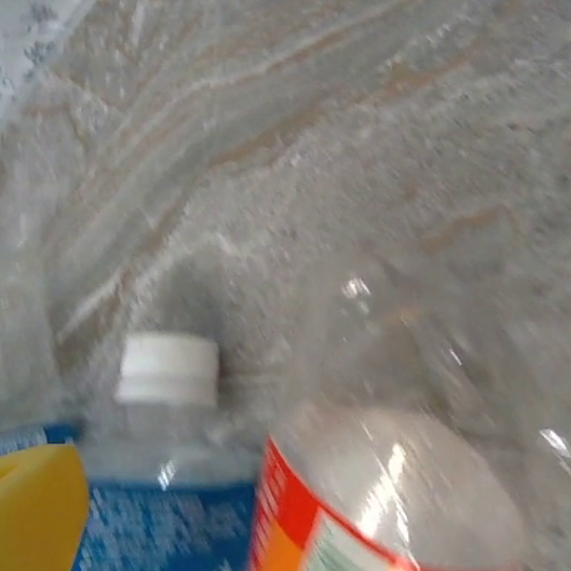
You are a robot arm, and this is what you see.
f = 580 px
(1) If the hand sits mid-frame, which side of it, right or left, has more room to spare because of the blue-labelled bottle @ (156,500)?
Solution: right
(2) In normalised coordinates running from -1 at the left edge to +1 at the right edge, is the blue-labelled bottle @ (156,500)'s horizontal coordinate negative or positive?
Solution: negative
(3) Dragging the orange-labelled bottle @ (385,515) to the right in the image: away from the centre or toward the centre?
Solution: away from the centre
